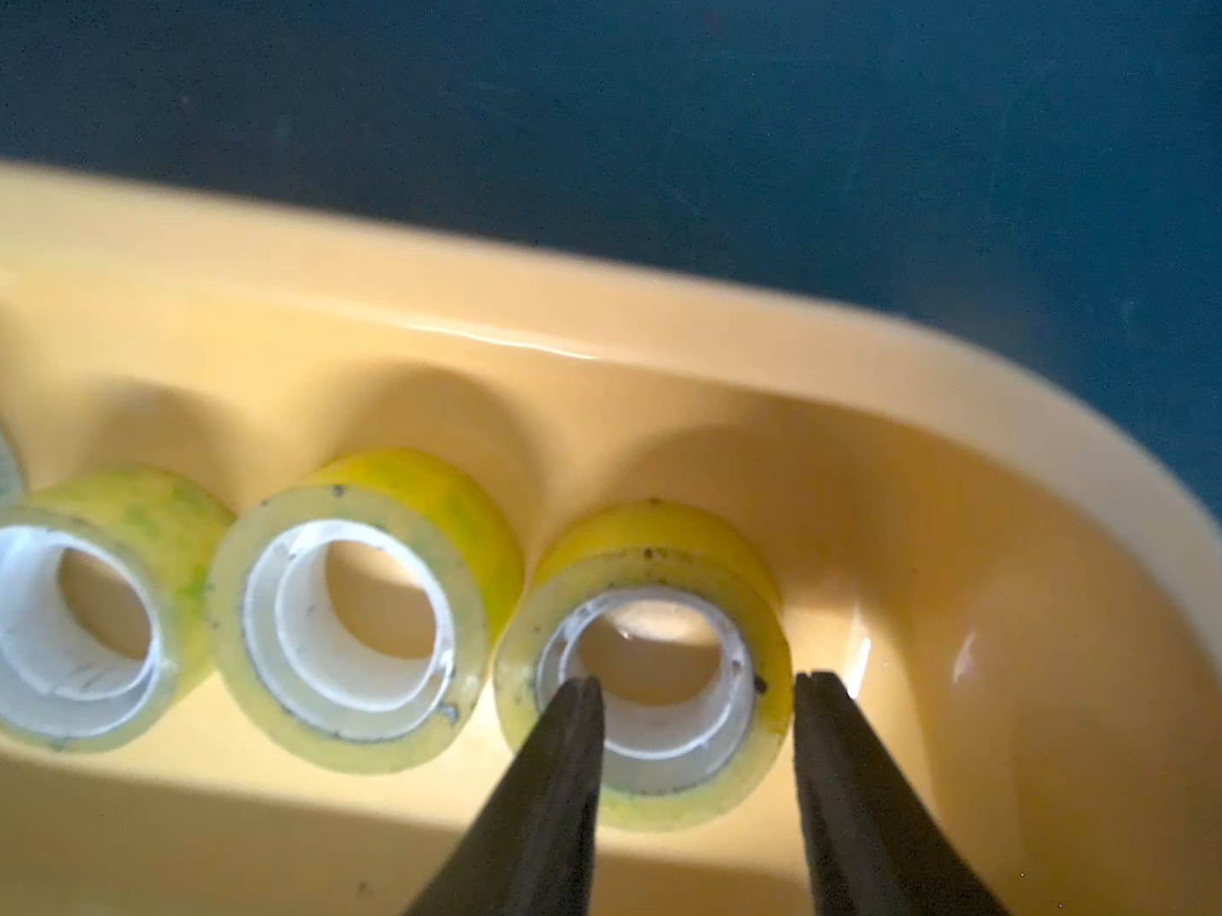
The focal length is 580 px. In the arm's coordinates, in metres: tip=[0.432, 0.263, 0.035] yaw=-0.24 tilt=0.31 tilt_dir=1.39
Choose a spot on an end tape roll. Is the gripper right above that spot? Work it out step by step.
End tape roll: at (647, 660)
Where the gripper would land: (685, 733)
Offset right in the picture ≈ -0.007 m
Offset up in the picture ≈ 0.004 m
Picture right, in the arm's axes = (cos(yaw), sin(yaw)) = (cos(-0.24), sin(-0.24)) = (0.971, -0.238)
Picture up, in the arm's axes = (-sin(yaw), cos(yaw)) = (0.238, 0.971)
Move = offset right · picture right + offset up · picture up = -0.007 · (0.971, -0.238) + 0.004 · (0.238, 0.971) = (-0.006, 0.006) m
Goal = tip + move = (0.432, 0.263) + (-0.006, 0.006) = (0.426, 0.269) m
Distance to move = √((-0.006)² + 0.006²) = 0.008 m
Lined up (within 0.02 m)? 0.008 < 0.02, so yes
